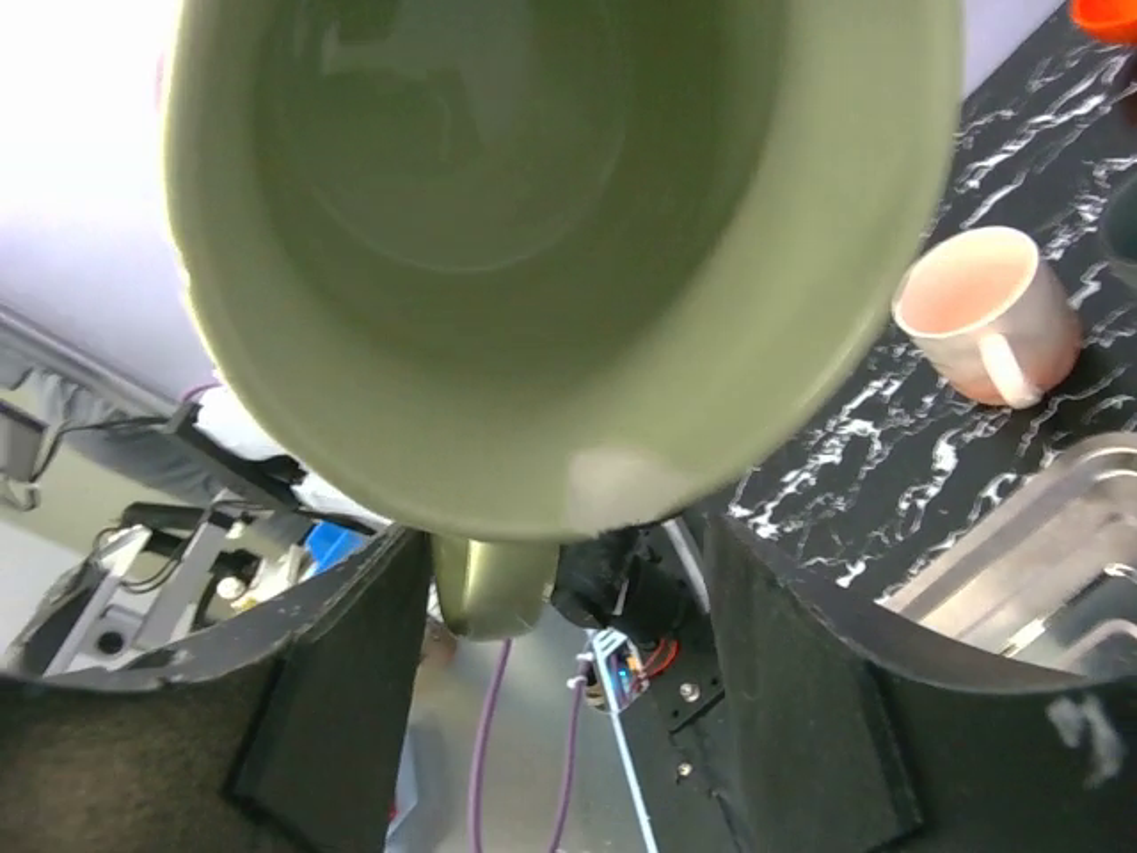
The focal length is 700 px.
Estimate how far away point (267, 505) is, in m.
0.527
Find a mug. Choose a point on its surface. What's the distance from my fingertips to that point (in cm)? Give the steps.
Where the fingertips would meet: pixel (567, 525), depth ≈ 14.9 cm
Mug: pixel (1020, 327), depth ≈ 41.1 cm
Ahead = object depth - fingertip depth = 41.1 - 14.9 = 26.2 cm
Right of the fingertips ≈ 26.7 cm
Down from the fingertips ≈ -8.3 cm
Distance = √(ahead² + right² + down²) = √(26.2² + 26.7² + (-8.3)²) = 38.3 cm
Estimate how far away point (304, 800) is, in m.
0.076
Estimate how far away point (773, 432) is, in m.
0.094
